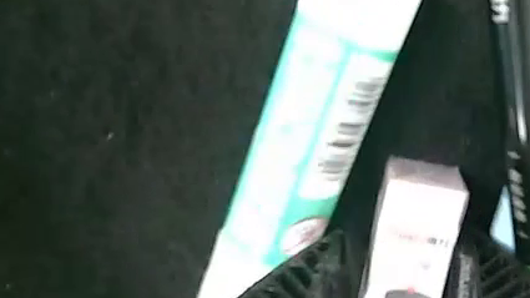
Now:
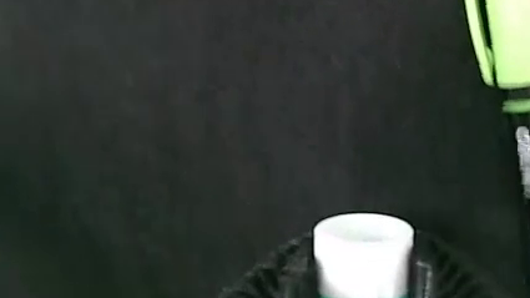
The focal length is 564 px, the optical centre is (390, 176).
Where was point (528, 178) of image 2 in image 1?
moved
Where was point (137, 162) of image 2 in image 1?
out of view
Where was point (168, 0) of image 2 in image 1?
out of view
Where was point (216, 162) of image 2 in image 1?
out of view
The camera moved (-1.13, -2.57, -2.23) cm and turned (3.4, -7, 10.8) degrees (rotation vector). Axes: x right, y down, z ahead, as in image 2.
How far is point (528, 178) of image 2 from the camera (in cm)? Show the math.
Match in image 1: it moved, so can't triangulate
Depth ≈ 12.9 cm
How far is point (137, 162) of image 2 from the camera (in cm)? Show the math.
Match in image 1: out of view, so can't triangulate
Depth ≈ 14.4 cm
